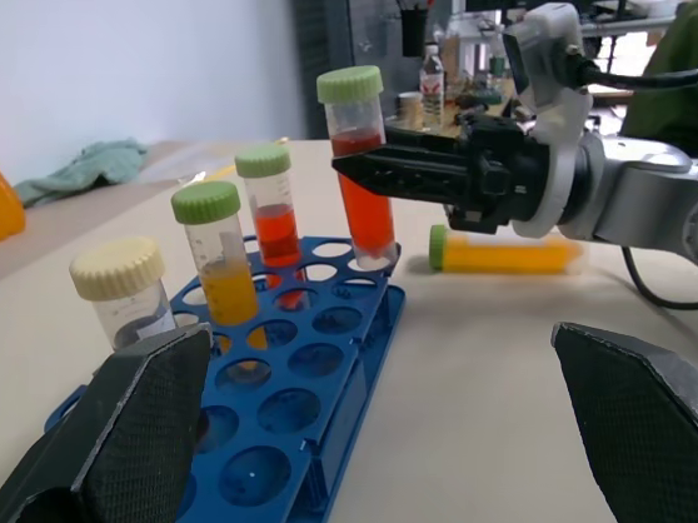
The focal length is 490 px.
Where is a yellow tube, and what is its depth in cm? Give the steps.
Location: (499, 253)
Endpoints: (429, 247), (573, 263)
Size in the image = √((573 − 429)² + (263 − 247)²) = 145 px
Actual size ≈ 10.9 cm
Distance from the camera = focal length × actual size / size in the image = 490 × 10.9 / 145 = 36.8 cm
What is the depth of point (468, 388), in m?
0.28
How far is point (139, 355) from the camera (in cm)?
7.5
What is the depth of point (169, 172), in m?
0.73
